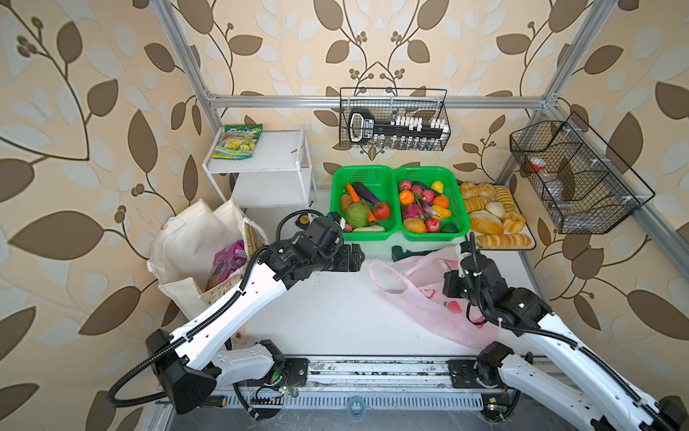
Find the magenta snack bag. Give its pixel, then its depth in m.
(223, 264), 0.841 m
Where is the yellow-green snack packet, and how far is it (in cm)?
(237, 143), 85.5 cm
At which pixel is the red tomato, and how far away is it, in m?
(381, 212), 1.043 m
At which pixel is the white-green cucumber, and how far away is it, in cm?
(373, 228), 102.3 cm
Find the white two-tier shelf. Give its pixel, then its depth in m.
(279, 172), 0.825 m
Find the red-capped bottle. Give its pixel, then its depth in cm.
(536, 165), 82.2 cm
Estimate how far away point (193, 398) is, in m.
0.416
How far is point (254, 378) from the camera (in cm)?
60.9
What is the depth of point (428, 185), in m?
1.186
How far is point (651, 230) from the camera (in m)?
0.585
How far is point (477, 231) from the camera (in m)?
1.040
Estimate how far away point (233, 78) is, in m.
0.894
